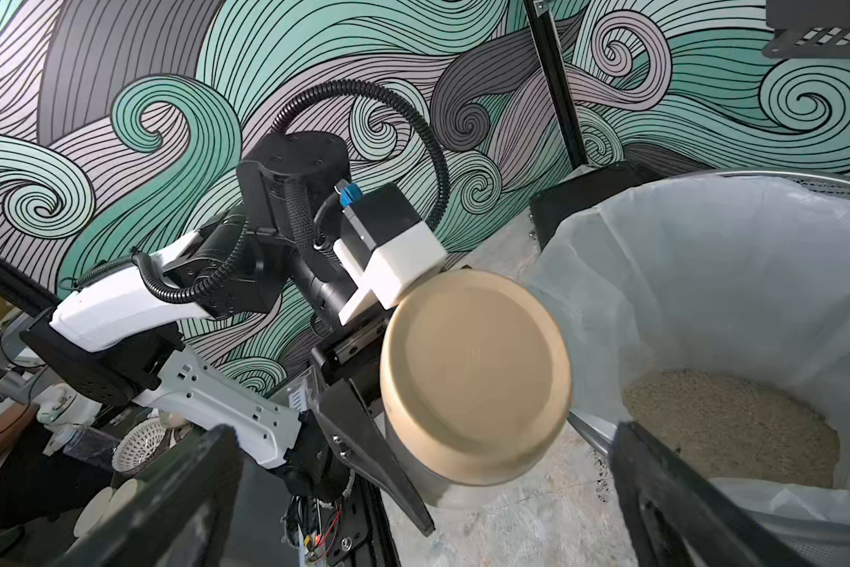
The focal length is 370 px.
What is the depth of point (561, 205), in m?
0.75
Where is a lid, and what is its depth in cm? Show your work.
Pixel: (477, 381)
Edges: (387, 419), (561, 336)
Apparent size = √((561 − 387)² + (419 − 336)²) = 193 px
True size ≈ 7.8 cm
Distance from the camera = focal length × true size ÷ apparent size = 370 × 7.8 ÷ 193 = 15.0 cm
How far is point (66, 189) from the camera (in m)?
0.59
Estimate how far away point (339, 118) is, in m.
0.71
